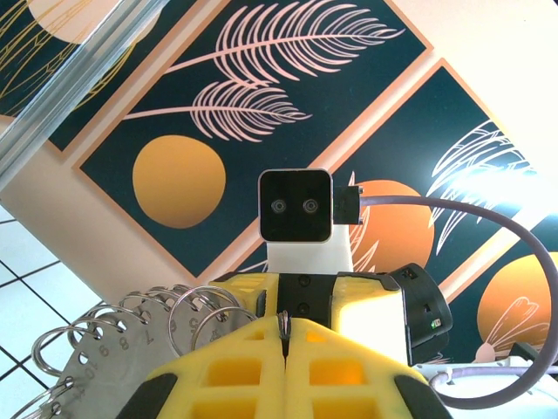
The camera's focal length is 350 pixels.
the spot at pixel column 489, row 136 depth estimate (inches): 25.0
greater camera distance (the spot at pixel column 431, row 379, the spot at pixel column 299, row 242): spot at pixel column 431, row 379
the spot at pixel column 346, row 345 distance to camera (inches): 2.9
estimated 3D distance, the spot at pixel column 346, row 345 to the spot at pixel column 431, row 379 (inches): 11.5
